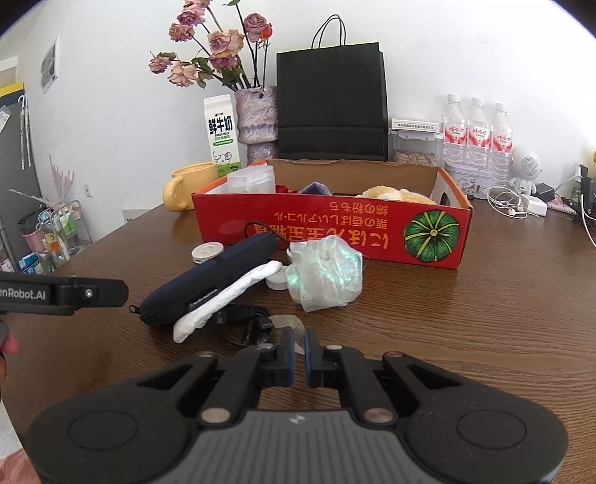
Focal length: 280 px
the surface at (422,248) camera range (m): 0.268
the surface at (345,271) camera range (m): 0.210
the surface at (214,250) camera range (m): 0.323
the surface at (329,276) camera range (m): 0.204
